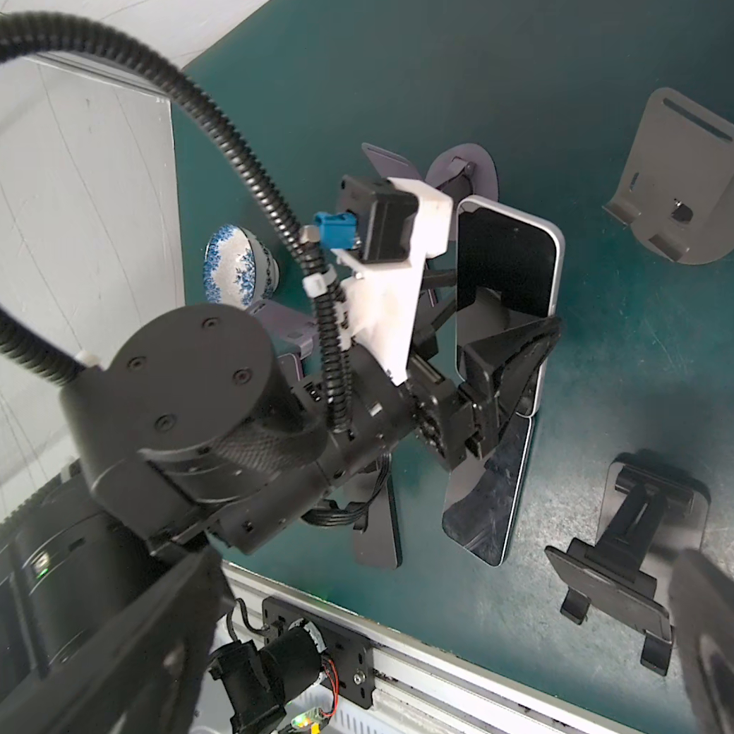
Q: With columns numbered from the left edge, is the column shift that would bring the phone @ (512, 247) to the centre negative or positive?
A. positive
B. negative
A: B
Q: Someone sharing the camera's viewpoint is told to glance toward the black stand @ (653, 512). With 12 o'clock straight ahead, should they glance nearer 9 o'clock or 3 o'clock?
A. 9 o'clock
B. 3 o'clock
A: B
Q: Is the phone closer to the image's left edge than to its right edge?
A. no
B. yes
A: A
